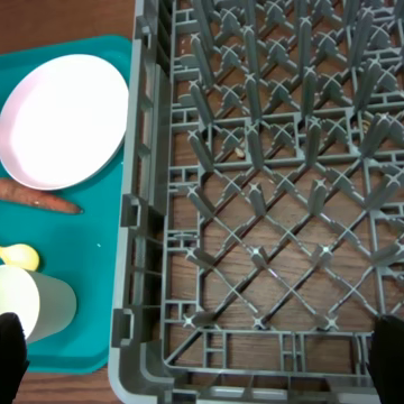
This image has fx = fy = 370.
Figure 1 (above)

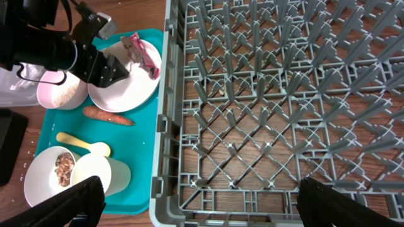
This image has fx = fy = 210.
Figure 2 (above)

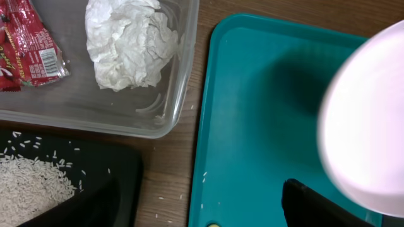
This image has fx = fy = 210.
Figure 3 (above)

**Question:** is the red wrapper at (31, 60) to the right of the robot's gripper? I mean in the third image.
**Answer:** no

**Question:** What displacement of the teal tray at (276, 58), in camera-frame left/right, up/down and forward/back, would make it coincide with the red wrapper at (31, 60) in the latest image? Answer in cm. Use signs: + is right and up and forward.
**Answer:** -31.1, -1.8, -6.1

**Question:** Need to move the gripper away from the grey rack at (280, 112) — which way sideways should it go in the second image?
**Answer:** left

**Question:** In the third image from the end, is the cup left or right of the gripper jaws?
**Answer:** left

